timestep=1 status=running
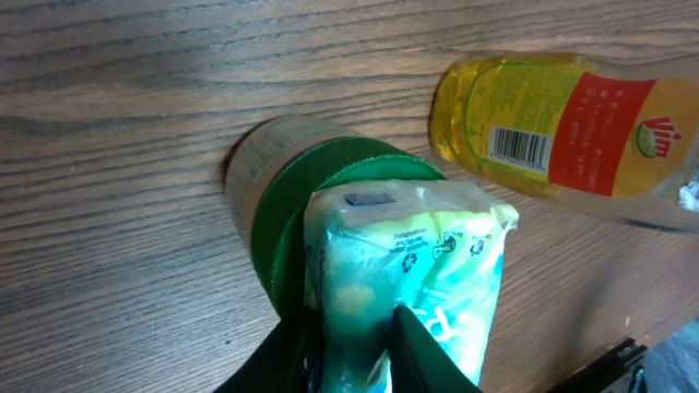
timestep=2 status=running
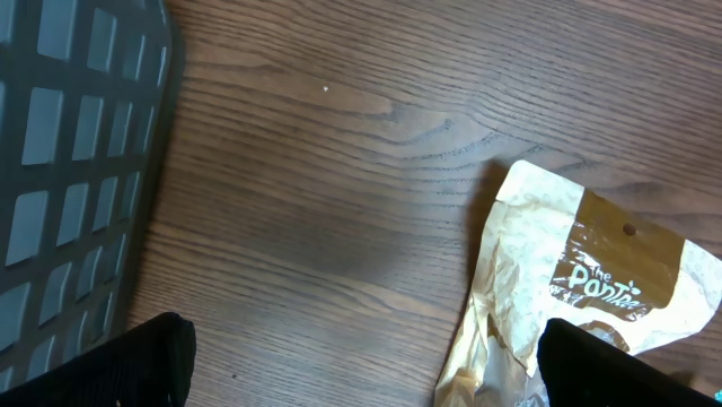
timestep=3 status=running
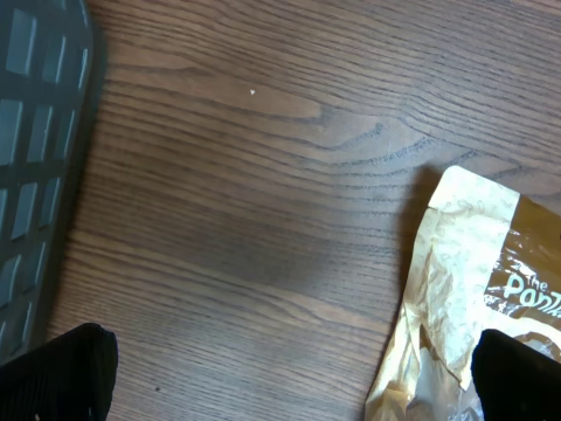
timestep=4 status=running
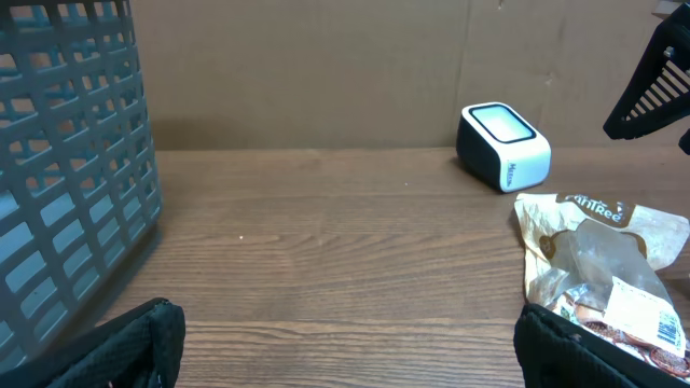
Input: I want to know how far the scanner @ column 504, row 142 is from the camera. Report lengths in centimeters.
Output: 46.5
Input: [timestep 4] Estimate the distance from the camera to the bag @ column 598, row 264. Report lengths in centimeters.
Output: 28.6
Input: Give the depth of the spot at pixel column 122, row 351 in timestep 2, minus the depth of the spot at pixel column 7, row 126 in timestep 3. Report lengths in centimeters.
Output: -8.8
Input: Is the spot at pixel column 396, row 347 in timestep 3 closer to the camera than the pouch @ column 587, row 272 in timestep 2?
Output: no
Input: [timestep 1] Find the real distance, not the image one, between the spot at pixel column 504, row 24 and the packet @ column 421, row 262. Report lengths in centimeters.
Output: 18.2
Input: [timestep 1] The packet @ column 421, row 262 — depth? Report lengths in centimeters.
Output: 8.5
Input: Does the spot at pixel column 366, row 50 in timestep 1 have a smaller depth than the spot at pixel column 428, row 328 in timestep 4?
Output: yes
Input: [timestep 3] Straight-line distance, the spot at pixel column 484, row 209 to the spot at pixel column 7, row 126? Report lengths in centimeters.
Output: 23.3
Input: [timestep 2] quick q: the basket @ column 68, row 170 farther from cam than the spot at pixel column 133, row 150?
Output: no
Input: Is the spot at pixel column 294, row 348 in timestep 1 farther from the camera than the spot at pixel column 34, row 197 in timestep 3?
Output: no
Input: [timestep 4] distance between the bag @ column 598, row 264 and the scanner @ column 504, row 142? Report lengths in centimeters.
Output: 21.9
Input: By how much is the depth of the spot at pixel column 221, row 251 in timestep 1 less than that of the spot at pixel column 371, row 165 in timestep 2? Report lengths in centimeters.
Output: 7.2
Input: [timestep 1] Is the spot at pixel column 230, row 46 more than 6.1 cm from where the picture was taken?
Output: yes
